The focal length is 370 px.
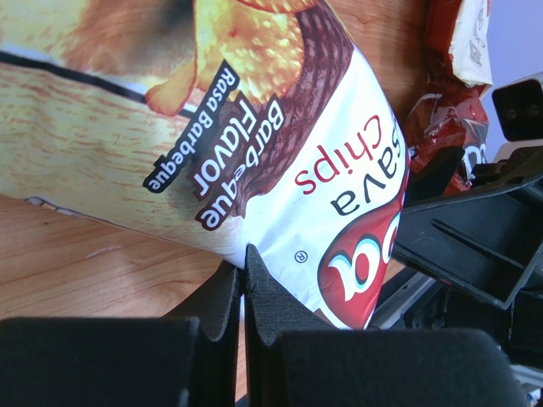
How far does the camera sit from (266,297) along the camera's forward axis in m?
0.092

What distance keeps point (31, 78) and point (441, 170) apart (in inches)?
10.81

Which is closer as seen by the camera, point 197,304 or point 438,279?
point 197,304

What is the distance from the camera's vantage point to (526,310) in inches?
15.24

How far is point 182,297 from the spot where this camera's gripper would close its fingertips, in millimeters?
68

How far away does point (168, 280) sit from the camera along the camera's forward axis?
189mm

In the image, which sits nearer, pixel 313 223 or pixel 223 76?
pixel 223 76

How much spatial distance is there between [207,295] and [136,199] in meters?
0.033

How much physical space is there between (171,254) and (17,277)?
71mm

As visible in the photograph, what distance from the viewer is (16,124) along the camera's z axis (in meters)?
0.081

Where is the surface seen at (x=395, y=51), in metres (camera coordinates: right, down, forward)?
(0.126, -0.155, 0.385)

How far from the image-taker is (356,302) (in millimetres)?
160

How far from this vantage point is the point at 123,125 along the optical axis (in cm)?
8.7

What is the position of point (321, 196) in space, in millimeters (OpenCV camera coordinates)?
(18, -3, 139)

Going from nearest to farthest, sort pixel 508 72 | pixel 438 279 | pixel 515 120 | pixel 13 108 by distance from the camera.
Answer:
1. pixel 13 108
2. pixel 438 279
3. pixel 515 120
4. pixel 508 72

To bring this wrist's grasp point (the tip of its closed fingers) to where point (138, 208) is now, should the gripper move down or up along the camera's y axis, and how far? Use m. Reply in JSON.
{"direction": "up", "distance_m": 0.019}

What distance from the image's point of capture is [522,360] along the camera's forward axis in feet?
1.274

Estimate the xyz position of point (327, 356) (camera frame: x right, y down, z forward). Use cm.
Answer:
(0.5, 1.3, 3.2)

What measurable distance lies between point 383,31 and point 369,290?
0.295 m

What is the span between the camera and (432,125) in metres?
0.337

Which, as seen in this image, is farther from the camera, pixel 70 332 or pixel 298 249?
pixel 298 249

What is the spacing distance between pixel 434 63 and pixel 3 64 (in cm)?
44.0

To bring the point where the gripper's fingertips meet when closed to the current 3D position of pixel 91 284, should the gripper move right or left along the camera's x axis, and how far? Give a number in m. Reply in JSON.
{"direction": "left", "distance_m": 0.070}

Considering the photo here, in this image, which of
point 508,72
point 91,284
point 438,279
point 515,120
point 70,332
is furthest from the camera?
point 508,72

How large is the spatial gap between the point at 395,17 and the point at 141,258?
355mm

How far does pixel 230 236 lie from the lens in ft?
0.383

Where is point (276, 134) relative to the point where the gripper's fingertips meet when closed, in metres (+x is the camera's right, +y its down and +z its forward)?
(0.013, -0.042, -0.032)
